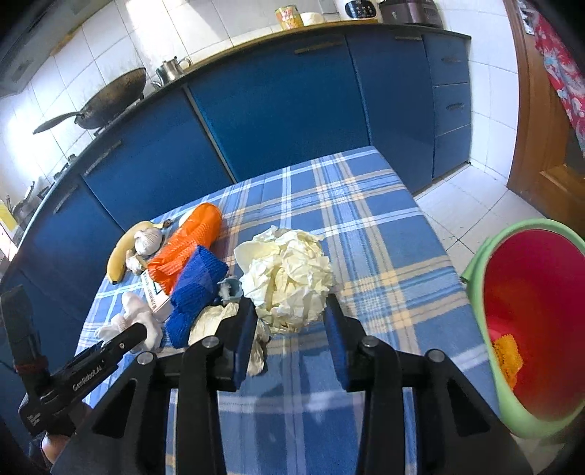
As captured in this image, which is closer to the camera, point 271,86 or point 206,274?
point 206,274

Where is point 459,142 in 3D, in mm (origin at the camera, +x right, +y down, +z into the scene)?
(886, -523, 846)

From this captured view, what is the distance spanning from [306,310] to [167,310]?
0.613 feet

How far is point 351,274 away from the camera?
0.605ft

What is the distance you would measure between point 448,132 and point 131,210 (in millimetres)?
1306

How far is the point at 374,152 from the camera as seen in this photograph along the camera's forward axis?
1.022 ft

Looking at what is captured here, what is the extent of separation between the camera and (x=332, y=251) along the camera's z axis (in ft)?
0.684

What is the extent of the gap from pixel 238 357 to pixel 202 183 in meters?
0.595

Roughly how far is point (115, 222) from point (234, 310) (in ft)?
2.040

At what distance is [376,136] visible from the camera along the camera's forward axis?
679 millimetres

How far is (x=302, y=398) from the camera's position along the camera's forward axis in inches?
5.05

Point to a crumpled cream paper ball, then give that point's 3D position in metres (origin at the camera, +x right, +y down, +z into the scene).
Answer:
(289, 274), at (-0.001, 0.016, 0.110)

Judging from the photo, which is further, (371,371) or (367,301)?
(367,301)

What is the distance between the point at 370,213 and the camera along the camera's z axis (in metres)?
0.224

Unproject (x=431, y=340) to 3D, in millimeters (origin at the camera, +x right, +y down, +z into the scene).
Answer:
(98, 69, 124)

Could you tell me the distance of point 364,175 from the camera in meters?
0.276

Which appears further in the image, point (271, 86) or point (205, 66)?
point (271, 86)

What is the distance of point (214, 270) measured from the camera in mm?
179
